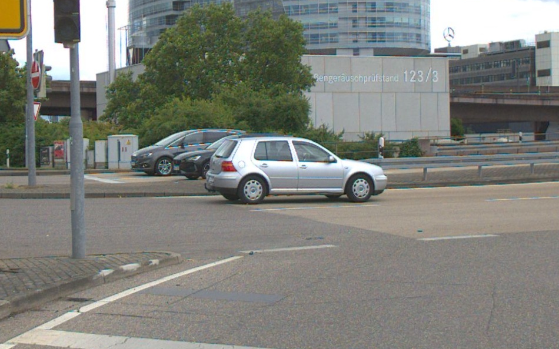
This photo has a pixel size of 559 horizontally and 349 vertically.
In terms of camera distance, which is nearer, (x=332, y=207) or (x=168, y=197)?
(x=332, y=207)

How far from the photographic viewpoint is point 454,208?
64.6 ft

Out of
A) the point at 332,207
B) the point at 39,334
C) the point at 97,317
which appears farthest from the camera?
the point at 332,207

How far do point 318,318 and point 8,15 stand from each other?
15.2 ft

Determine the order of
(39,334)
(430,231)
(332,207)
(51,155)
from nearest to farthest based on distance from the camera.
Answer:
(39,334), (430,231), (332,207), (51,155)

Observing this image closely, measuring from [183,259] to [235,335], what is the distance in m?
4.67

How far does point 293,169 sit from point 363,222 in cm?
458

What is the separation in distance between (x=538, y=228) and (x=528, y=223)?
2.75ft

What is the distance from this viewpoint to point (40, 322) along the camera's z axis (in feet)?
24.6

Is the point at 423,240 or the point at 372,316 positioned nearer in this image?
the point at 372,316

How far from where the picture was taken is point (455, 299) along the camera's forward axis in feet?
29.7

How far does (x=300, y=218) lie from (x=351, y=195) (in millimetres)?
4184

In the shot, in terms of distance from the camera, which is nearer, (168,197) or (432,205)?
(432,205)

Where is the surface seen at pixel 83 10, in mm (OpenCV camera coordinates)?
(-2233, -1781, 10625)

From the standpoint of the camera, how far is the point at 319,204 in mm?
20983

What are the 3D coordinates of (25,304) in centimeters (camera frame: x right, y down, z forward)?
(-213, 104, 787)

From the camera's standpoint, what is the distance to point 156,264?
10848 mm

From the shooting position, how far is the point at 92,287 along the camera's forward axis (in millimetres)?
9219

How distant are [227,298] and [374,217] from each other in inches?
373

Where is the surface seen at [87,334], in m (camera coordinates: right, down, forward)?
(-1.46, 1.16, 7.15)

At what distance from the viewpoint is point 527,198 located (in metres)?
22.6

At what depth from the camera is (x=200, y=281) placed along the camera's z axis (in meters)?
9.94

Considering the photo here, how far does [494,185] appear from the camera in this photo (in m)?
27.1
